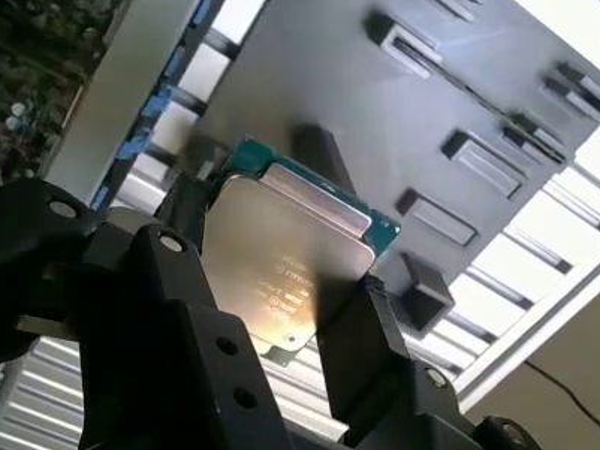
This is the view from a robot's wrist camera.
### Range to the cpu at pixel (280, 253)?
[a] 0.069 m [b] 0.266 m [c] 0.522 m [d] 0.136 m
d

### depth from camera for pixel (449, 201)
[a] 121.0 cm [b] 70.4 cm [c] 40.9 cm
c

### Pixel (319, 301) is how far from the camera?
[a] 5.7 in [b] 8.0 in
a

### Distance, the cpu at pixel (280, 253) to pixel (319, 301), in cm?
1.7 cm

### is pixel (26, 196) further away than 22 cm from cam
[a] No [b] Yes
a

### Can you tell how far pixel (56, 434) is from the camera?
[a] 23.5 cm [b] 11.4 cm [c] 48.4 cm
c

